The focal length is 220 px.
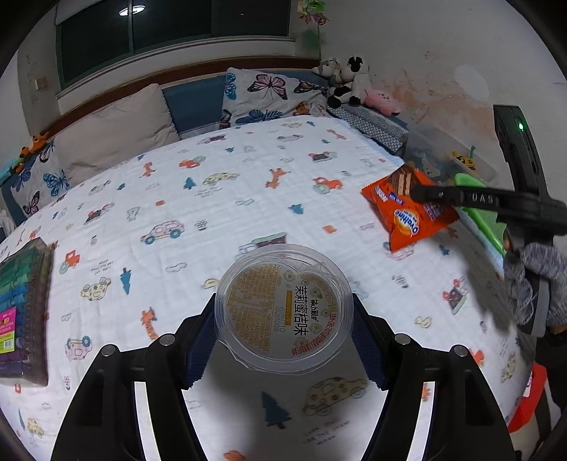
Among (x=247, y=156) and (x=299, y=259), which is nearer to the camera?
(x=299, y=259)

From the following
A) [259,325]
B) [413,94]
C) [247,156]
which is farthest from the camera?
[413,94]

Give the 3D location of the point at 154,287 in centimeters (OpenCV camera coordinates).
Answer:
(-12.1, 4.4, 17.8)

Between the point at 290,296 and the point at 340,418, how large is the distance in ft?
0.356

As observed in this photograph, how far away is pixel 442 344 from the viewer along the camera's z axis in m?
0.148

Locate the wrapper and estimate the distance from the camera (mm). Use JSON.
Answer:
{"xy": [404, 213], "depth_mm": 215}

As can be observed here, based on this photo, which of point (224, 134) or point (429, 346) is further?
point (224, 134)

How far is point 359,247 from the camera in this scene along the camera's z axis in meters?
0.218

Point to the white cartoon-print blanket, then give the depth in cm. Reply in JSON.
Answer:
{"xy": [213, 213], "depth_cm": 24.2}

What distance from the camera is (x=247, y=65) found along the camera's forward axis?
1.054 m

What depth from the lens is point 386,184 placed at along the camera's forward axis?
0.238 metres

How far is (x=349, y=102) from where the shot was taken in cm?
102.5

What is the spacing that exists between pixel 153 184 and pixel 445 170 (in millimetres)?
929

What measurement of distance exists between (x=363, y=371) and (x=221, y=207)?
22.3 centimetres

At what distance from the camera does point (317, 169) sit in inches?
12.29

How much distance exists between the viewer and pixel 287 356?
8.7 centimetres

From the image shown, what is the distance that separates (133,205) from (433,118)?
49.85 inches

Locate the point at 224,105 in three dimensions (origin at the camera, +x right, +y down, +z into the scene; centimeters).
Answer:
(-29.0, -67.1, 90.3)

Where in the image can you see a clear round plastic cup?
(284, 312)

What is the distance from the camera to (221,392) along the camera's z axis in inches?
4.99
